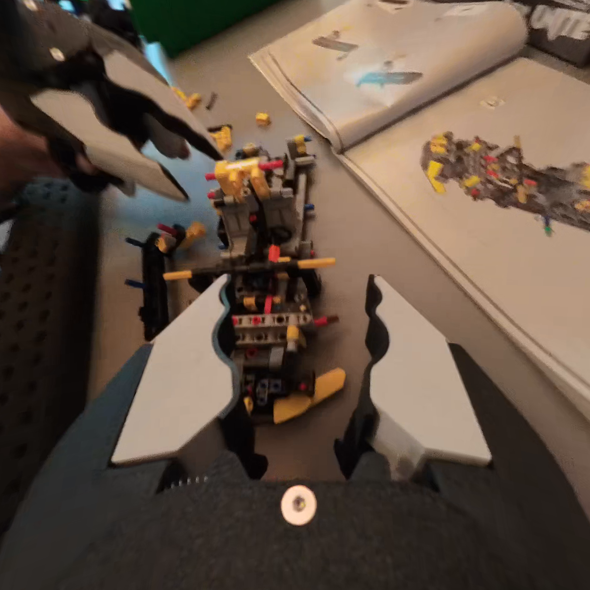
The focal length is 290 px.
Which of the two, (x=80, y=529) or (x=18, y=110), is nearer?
(x=80, y=529)

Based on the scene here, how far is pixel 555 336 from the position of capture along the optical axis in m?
0.157

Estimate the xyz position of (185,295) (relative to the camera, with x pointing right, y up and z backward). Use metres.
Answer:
(-0.092, -0.001, -0.248)

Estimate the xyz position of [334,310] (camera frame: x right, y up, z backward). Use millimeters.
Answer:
(28, -11, -204)

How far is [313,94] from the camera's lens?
1.039 feet

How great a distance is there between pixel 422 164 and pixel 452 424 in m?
0.232

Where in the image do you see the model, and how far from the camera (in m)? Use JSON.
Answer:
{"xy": [268, 278], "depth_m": 0.192}

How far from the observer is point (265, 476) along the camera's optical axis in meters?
0.166

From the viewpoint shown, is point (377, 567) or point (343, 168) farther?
point (343, 168)

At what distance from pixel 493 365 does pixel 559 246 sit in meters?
0.092

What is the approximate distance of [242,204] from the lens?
0.205 meters

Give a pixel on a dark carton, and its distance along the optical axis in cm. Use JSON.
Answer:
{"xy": [575, 10], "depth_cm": 23.4}

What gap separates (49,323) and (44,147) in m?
0.137

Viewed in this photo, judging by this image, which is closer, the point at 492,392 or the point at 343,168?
the point at 492,392

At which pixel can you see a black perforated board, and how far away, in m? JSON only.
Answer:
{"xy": [27, 316], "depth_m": 0.255}

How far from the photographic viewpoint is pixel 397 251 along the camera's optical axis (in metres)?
0.212

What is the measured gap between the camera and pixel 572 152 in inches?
8.21

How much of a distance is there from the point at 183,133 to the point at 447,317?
0.770 feet

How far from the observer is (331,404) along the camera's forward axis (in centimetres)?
17.5

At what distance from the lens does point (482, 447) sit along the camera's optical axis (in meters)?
0.060

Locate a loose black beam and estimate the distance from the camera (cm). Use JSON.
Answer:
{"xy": [154, 289], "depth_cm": 24.1}
